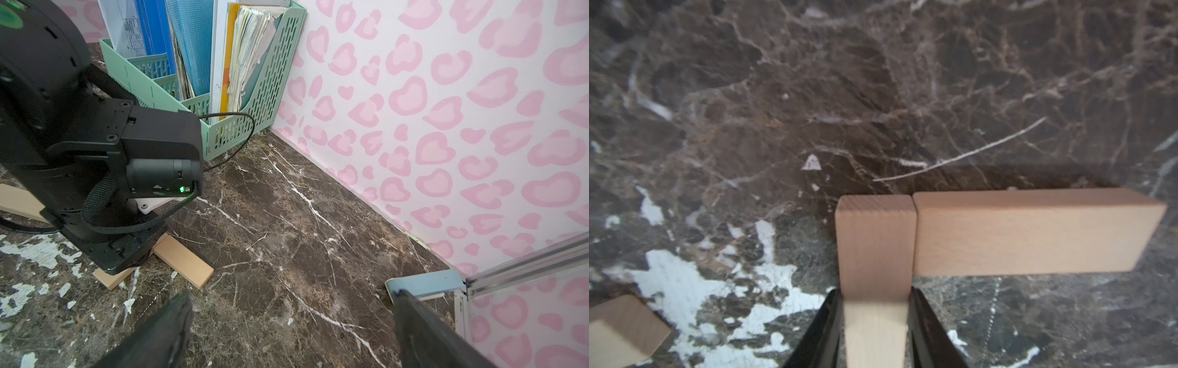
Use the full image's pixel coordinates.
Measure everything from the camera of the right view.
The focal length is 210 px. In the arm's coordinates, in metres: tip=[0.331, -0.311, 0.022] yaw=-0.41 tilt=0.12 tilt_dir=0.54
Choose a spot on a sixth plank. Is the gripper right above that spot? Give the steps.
Sixth plank: at (1035, 234)
Spot straight below the gripper: (876, 301)
Error right in the picture ≈ 0.059 m
Error up in the picture ≈ 0.038 m
Picture right, in the arm's axes = (cos(yaw), sin(yaw)) = (cos(-0.41), sin(-0.41)) = (0.917, -0.399)
Picture up, in the arm's axes = (-sin(yaw), cos(yaw)) = (0.399, 0.917)
Move = error right * picture right + error up * picture up = 0.059 * (0.917, -0.399) + 0.038 * (0.399, 0.917) = (0.069, 0.011) m
Target = tip + move = (0.331, -0.311) + (0.069, 0.011) = (0.400, -0.300) m
Distance to move = sqrt(0.069^2 + 0.011^2) = 0.070 m
Lined up (within 0.02 m)? 0.070 >= 0.02, so no
